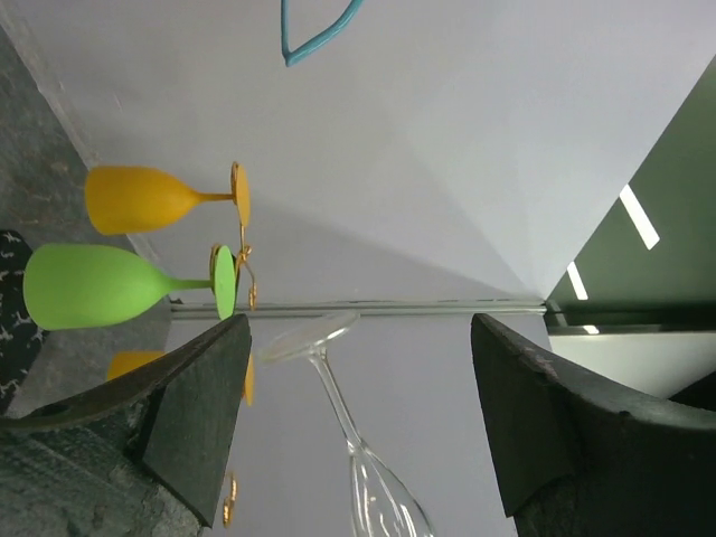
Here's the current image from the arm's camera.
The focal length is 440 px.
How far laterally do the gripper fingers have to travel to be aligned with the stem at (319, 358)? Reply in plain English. About 25 mm left, I think.
